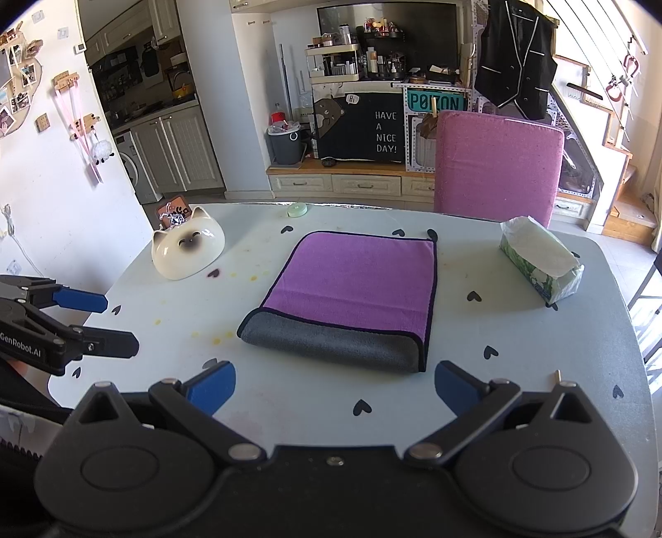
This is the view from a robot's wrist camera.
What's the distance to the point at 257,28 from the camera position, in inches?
61.4in
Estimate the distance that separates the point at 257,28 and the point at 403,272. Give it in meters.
2.184m
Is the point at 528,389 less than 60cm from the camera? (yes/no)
yes
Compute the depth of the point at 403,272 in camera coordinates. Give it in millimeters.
569mm
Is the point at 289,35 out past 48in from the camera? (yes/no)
yes
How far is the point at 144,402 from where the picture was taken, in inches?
2.9in
